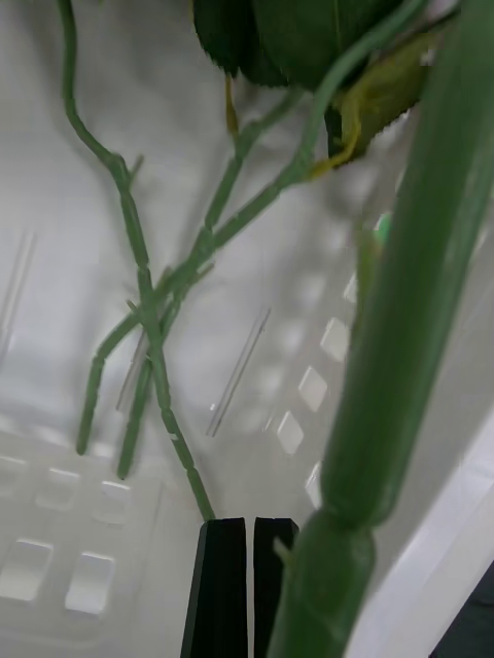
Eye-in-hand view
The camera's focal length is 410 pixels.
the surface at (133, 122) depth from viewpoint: 15.4 cm
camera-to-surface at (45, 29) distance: 14.2 cm
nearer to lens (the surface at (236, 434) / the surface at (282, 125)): the surface at (282, 125)
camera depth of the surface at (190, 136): 15.9 cm
